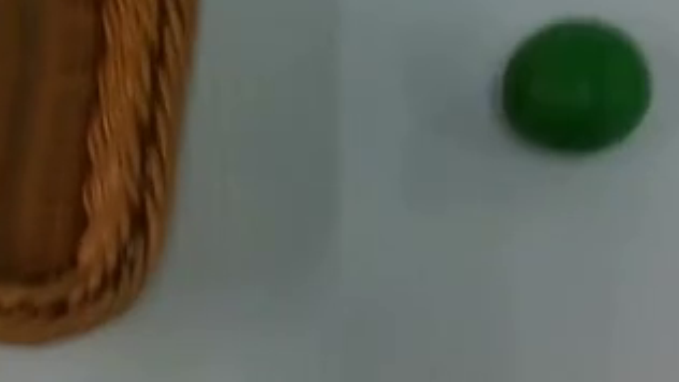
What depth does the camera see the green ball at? Approx. 39.0 centimetres.
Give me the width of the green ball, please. Approx. 4.2 centimetres.
